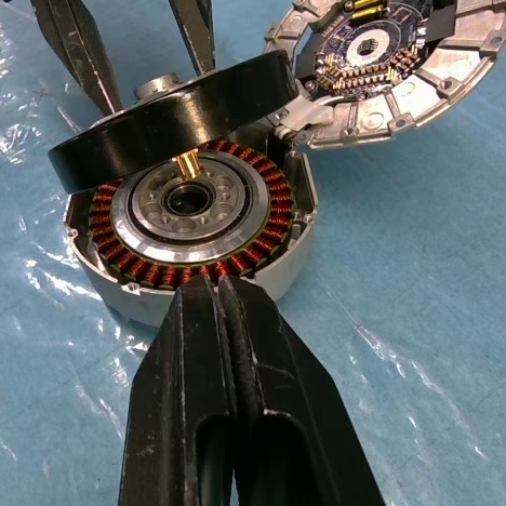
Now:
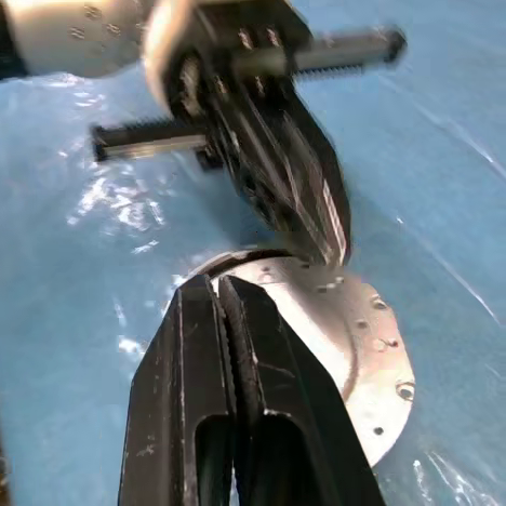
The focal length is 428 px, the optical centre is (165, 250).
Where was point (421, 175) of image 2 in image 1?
hidden
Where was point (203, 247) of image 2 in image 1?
hidden
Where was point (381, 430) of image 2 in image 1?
hidden
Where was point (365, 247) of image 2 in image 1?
hidden
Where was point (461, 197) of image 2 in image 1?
hidden
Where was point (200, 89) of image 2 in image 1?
out of view
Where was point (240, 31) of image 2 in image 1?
out of view
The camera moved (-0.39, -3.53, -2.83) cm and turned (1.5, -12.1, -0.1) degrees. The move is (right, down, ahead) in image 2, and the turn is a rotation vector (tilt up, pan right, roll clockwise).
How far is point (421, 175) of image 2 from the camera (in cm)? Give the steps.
Same point in image 1: hidden, so can't triangulate
Depth ≈ 24.6 cm
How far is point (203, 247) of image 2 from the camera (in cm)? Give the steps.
Same point in image 1: hidden, so can't triangulate
Depth ≈ 26.9 cm
